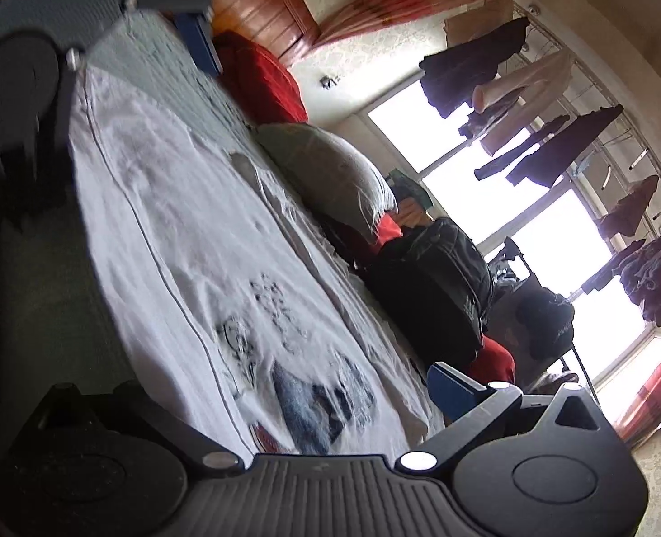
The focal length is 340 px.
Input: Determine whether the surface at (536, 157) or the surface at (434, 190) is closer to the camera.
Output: The nearer one is the surface at (536, 157).
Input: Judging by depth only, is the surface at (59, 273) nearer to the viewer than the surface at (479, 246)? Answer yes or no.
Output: Yes
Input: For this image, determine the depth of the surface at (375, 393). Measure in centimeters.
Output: I'd say 32.2 cm.
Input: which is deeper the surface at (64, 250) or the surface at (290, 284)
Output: The surface at (290, 284) is farther.
